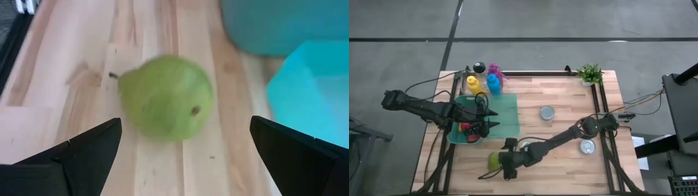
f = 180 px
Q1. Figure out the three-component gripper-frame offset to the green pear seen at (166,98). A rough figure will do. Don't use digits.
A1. left two centimetres / up zero centimetres / forward four centimetres

